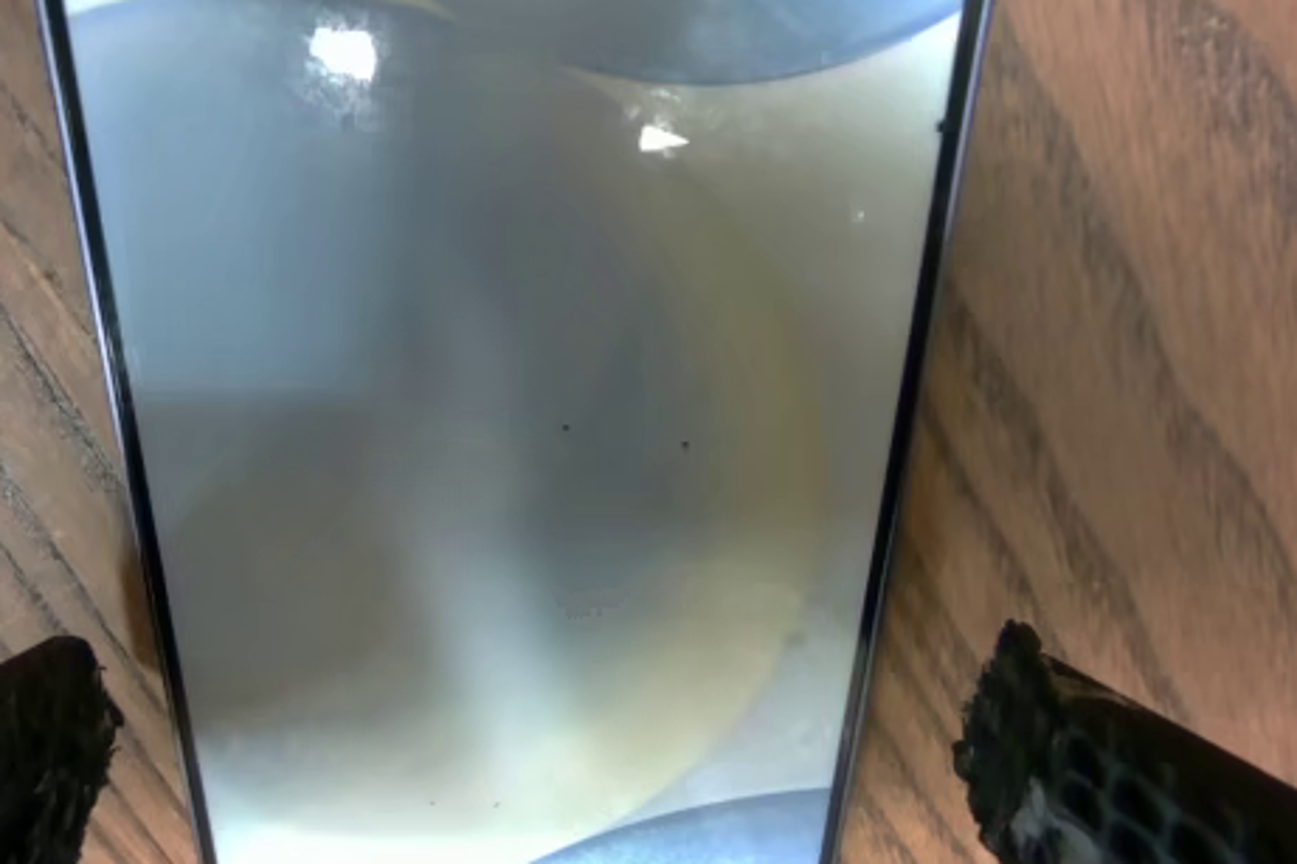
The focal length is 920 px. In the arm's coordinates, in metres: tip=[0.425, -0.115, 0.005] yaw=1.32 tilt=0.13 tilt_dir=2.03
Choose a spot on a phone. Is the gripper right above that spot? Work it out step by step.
Phone: pixel (516, 116)
Going straight down, the gripper lands at: (538, 645)
Error right in the picture: about -0.002 m
Error up in the picture: about 0.057 m
Picture right, in the arm's axes = (cos(yaw), sin(yaw)) = (cos(1.32), sin(1.32)) = (0.248, 0.969)
Picture up, in the arm's axes = (-sin(yaw), cos(yaw)) = (-0.969, 0.248)
Move = error right * picture right + error up * picture up = -0.002 * (0.248, 0.969) + 0.057 * (-0.969, 0.248) = (-0.056, 0.012) m
New position = tip + move = (0.425, -0.115) + (-0.056, 0.012) = (0.369, -0.103) m
Length of the move = sqrt((-0.056)^2 + 0.012^2) = 0.057 m
Lined up (within 0.02 m)? 0.057 >= 0.02, so no
